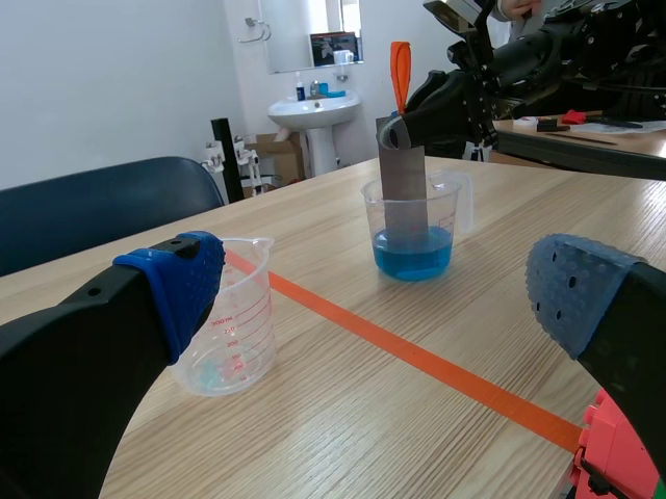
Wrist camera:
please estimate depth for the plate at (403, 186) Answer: about 37.0 cm
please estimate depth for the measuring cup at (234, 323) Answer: about 25.5 cm
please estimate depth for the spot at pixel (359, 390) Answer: about 27.6 cm
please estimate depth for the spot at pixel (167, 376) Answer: about 30.8 cm
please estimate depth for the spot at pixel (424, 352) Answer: about 30.4 cm
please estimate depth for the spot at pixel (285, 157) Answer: about 275.7 cm
